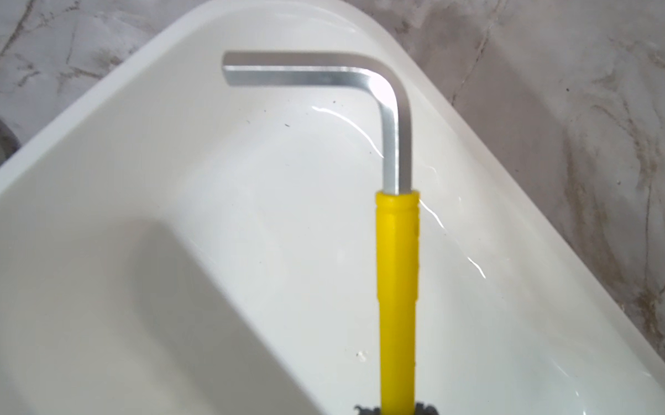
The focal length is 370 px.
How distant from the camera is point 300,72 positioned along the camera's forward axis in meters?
0.08

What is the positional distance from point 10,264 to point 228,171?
7.9 centimetres

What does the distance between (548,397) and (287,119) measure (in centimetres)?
17.3

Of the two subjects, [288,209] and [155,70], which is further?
[288,209]

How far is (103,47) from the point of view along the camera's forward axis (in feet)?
0.66

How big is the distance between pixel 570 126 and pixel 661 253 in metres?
0.07

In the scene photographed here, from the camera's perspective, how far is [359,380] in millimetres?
172

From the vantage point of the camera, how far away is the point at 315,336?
176 millimetres

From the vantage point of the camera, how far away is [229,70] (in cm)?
7.9

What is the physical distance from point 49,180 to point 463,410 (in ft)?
0.58

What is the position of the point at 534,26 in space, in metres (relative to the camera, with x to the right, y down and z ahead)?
(0.102, -0.086, 0.175)

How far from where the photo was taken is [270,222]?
18.3 centimetres

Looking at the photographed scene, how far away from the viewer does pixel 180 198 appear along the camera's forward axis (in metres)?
0.19

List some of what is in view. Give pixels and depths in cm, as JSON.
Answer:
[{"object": "yellow hex key", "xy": [396, 289], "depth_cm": 7.7}]

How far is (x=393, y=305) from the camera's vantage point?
0.08m

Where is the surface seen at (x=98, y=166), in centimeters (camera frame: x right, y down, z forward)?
(-7.5, -1.2, 13.9)

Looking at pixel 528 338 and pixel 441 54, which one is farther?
pixel 441 54
